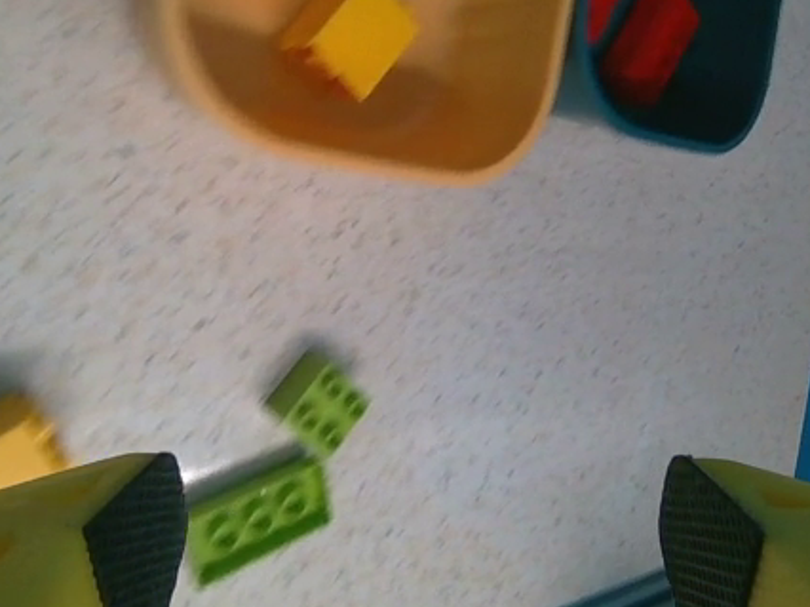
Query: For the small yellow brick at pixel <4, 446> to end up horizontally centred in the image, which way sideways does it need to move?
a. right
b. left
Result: a.
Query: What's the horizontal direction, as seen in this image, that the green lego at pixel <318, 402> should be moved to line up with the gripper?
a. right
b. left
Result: a.
